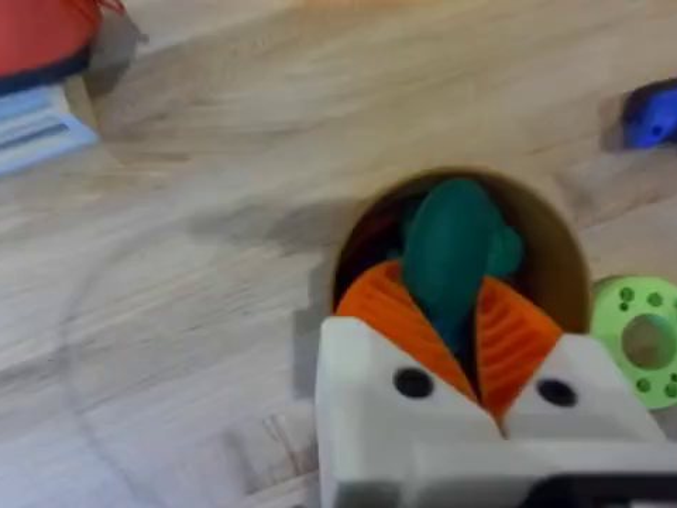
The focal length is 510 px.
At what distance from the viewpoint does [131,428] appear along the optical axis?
1.122ft

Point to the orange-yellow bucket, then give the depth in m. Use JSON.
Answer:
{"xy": [567, 243], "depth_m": 0.281}

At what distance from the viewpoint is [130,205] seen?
1.173 feet

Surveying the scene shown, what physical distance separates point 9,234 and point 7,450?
0.487 ft

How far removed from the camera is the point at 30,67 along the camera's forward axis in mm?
276

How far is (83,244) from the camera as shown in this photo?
352 mm

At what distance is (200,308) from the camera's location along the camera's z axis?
13.93 inches

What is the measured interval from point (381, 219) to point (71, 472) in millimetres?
268

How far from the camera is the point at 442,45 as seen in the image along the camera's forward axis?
0.390m

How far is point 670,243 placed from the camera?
38.7 cm

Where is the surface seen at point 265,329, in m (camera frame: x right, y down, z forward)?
(-0.051, 0.053, 0.356)

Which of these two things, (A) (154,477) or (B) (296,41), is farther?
(B) (296,41)

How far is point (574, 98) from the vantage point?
0.393 metres

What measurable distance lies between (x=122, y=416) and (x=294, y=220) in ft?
0.592

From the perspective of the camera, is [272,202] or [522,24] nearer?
[272,202]

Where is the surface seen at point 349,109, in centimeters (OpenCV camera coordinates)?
(0.7, -10.6, 37.9)

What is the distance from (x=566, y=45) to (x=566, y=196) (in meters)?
0.115

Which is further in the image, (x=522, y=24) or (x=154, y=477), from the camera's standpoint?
(x=522, y=24)

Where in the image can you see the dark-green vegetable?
(456, 247)
